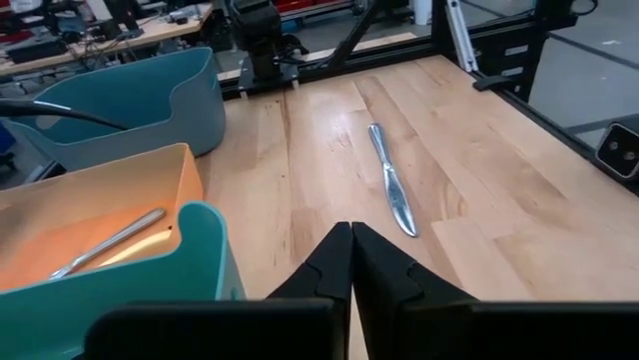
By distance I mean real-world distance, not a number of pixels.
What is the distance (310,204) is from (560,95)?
7.650 ft

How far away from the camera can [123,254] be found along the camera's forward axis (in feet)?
1.204

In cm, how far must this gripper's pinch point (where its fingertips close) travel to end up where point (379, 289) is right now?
4.2

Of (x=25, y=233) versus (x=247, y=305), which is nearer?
(x=247, y=305)

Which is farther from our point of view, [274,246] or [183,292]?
[274,246]

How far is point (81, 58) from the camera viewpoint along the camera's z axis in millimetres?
1763

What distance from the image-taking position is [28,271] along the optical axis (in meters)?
0.376

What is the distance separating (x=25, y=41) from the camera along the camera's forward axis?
191.1 cm

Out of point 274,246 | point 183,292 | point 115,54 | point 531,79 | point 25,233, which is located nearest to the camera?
point 183,292

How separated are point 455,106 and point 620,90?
7.296ft

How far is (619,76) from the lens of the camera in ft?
6.856

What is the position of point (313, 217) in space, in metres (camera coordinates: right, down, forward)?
(-0.010, 0.039, 0.369)

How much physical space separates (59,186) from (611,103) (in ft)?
8.370

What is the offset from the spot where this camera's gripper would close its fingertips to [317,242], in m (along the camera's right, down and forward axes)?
(-0.015, 0.043, 0.230)

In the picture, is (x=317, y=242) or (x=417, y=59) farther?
(x=417, y=59)

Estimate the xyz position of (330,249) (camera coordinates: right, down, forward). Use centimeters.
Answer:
(0.2, 1.7, 8.3)

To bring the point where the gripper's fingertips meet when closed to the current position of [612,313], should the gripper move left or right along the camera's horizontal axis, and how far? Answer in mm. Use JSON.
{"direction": "right", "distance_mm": 21}

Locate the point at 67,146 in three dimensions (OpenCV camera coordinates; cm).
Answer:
(-35.3, -5.1, 44.4)

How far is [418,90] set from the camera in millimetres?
569

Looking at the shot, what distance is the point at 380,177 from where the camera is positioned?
1.322ft

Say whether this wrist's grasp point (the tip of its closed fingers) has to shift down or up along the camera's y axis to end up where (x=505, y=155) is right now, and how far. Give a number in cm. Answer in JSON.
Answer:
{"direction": "up", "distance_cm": 5.3}

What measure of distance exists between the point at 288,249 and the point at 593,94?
96.81 inches

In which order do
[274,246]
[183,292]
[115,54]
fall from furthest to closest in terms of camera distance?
1. [115,54]
2. [274,246]
3. [183,292]

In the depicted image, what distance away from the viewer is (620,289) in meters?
0.249

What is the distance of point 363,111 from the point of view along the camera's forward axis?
54.4cm

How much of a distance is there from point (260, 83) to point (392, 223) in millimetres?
455

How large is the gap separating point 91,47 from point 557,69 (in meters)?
3.050
